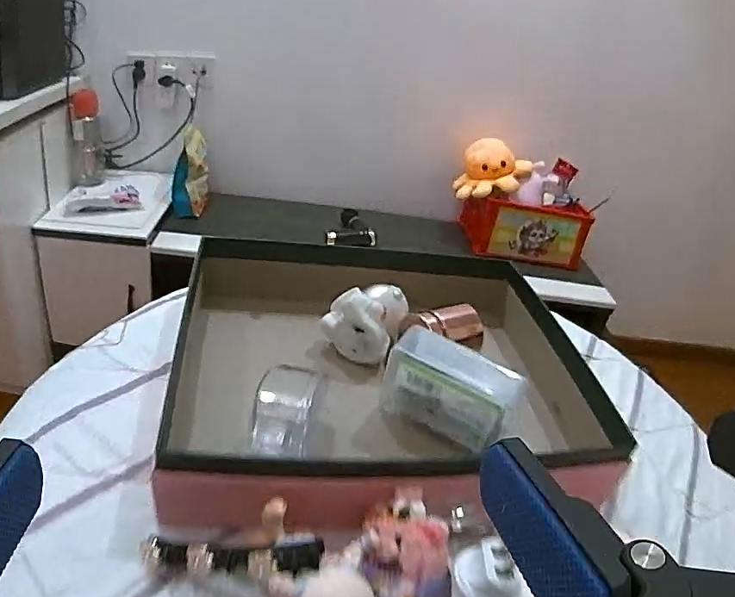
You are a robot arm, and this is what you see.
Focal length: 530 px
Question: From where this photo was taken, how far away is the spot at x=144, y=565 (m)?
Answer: about 0.22 meters

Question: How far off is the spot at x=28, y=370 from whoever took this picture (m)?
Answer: about 1.12 meters

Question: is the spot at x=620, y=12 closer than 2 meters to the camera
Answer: yep

